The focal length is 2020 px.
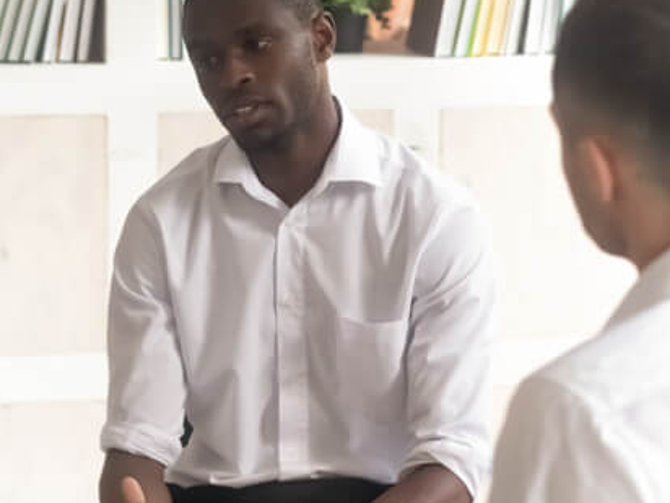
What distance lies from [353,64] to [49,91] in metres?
0.53

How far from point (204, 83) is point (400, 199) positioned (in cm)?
29

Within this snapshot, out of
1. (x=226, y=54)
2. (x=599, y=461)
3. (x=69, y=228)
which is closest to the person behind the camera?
(x=599, y=461)

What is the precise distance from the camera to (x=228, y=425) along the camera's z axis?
101 inches

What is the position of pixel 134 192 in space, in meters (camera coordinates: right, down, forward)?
(-0.35, -0.10, 3.47)

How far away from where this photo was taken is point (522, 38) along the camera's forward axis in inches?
144

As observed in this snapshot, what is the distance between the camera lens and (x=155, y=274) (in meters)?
2.57

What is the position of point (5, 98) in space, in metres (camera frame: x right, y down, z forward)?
(-0.56, -0.26, 3.40)

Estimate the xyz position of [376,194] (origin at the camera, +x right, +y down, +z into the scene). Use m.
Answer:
(0.05, -0.07, 2.57)

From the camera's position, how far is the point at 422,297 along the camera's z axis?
2539 mm

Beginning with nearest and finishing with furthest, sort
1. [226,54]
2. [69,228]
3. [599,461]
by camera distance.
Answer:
[599,461] → [226,54] → [69,228]

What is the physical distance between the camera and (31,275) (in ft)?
11.4

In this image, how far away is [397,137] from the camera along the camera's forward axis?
3533 millimetres

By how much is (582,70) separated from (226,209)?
1.13m

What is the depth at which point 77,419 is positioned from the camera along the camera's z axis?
3548mm

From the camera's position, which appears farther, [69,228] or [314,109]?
[69,228]

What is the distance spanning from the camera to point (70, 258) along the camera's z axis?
137 inches

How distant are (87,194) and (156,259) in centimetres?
92

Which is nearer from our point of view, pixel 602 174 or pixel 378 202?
pixel 602 174

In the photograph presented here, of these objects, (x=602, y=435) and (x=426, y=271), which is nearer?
(x=602, y=435)

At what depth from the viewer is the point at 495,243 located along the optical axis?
3647 millimetres

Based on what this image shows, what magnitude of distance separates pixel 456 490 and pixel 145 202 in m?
0.55

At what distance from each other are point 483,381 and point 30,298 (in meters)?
1.22
